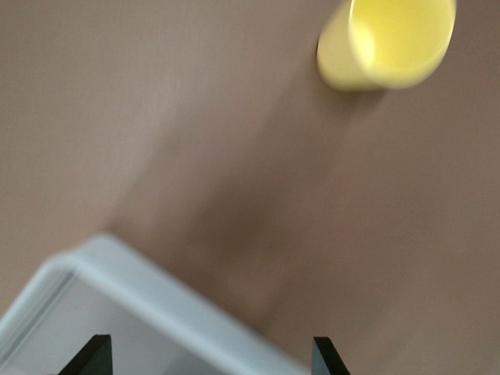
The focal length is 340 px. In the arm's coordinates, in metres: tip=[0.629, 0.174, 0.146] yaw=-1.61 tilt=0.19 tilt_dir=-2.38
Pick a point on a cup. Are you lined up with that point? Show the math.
Cup: pixel (376, 44)
Where the gripper would land: (200, 246)
Error right in the picture ≈ 0.154 m
Error up in the picture ≈ 0.171 m
Picture right, in the arm's axes = (cos(yaw), sin(yaw)) = (cos(-1.61), sin(-1.61)) = (-0.039, -0.999)
Picture up, in the arm's axes = (-sin(yaw), cos(yaw)) = (0.999, -0.039)
Move = error right × picture right + error up × picture up = 0.154 × (-0.039, -0.999) + 0.171 × (0.999, -0.039) = (0.165, -0.161) m
Goal = tip + move = (0.629, 0.174) + (0.165, -0.161) = (0.794, 0.013) m
Length of the move = √(0.165² + (-0.161)²) = 0.231 m
Lined up (within 0.02 m)? 0.231 ≥ 0.02, so no
